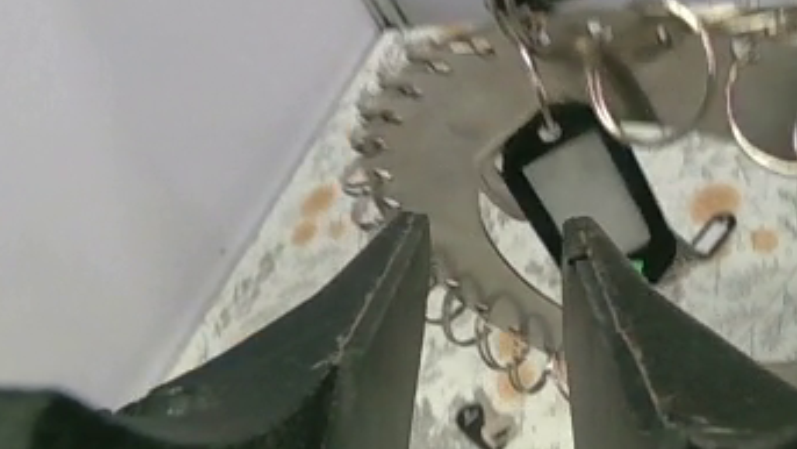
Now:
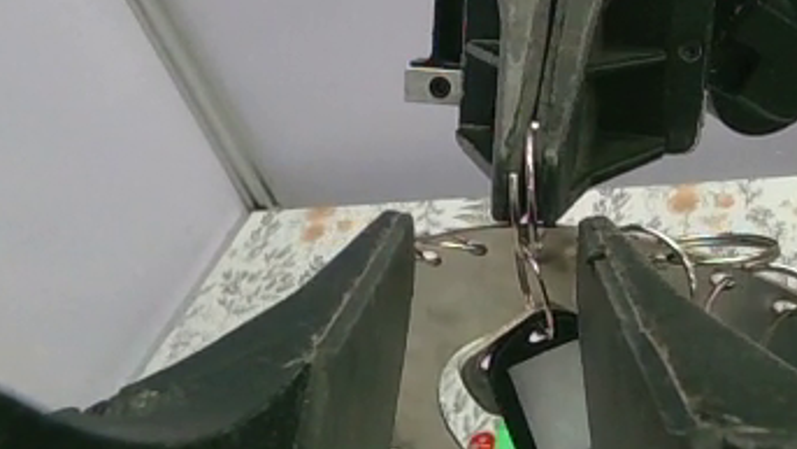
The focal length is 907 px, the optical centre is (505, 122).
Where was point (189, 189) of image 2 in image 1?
[323, 9]
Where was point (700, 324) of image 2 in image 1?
on the gripper
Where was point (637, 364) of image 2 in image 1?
on the gripper
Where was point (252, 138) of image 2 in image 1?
out of view
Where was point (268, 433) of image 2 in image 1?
on the gripper
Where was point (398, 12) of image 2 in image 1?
out of view
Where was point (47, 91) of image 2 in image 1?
out of view
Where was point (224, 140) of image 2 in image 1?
out of view
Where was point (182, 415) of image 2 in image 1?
on the gripper
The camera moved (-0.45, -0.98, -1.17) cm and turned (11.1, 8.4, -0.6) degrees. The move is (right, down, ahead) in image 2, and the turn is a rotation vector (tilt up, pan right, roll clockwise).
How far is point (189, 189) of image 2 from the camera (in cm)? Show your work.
In image 1: (323, 9)
Lens distortion: small
With the camera's turn undone = (323, 9) rotated by (-11.1, -8.4, 0.6) degrees = (181, 182)
Parallax in x = 181 - 189 = -8 px, too small to triangulate
Depth by eye ~ 101.5 cm
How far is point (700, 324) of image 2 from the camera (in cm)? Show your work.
In image 1: it moves with the camera, so can't triangulate
Depth by eye ~ 9.8 cm
